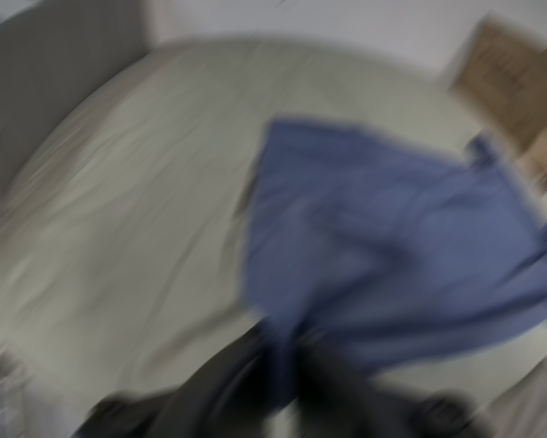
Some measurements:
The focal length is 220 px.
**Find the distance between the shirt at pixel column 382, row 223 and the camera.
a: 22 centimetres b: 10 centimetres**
a: 22 centimetres

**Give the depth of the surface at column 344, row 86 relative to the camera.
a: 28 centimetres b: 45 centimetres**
b: 45 centimetres

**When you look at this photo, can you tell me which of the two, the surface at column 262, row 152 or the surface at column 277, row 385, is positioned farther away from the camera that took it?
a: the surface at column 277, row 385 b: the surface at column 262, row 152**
b: the surface at column 262, row 152

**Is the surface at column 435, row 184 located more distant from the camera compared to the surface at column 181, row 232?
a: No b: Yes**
b: Yes

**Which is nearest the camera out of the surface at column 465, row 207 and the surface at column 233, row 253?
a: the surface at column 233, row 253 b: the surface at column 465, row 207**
a: the surface at column 233, row 253

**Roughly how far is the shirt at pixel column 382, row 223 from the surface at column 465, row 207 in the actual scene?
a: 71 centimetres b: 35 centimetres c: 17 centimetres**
c: 17 centimetres

